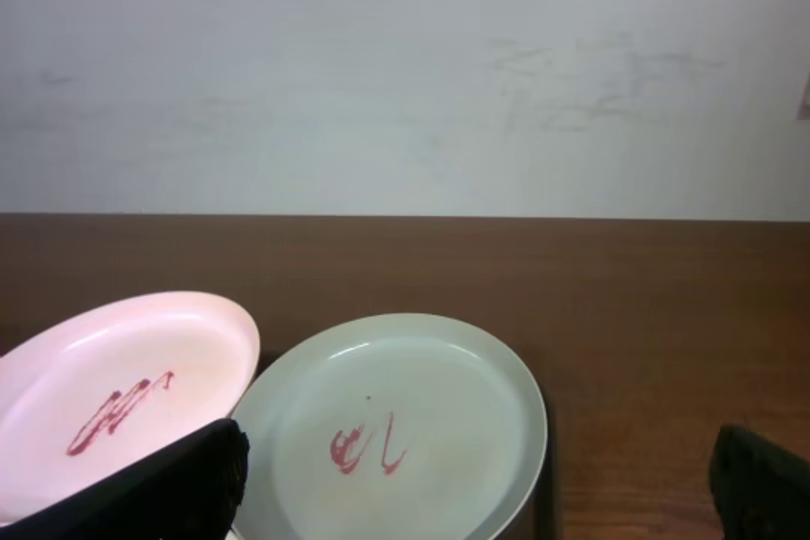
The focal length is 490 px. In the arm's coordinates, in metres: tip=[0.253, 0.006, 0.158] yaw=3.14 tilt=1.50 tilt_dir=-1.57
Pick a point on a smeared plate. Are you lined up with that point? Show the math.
Smeared plate: at (392, 417)
Spot straight below the gripper: below the picture
Offset right in the picture ≈ -0.058 m
Offset up in the picture ≈ 0.166 m
Picture right, in the arm's axes = (cos(yaw), sin(yaw)) = (cos(3.14), sin(3.14)) = (-1.000, 0.002)
Picture up, in the arm's axes = (-sin(yaw), cos(yaw)) = (-0.002, -1.000)
Move = offset right × picture right + offset up × picture up = -0.058 × (-1.000, 0.002) + 0.166 × (-0.002, -1.000) = (0.058, -0.166) m
New position = tip + move = (0.253, 0.006) + (0.058, -0.166) = (0.311, -0.160) m
Length of the move = √(0.058² + (-0.166)²) = 0.176 m
Lined up (within 0.02 m)? 0.176 ≥ 0.02, so no
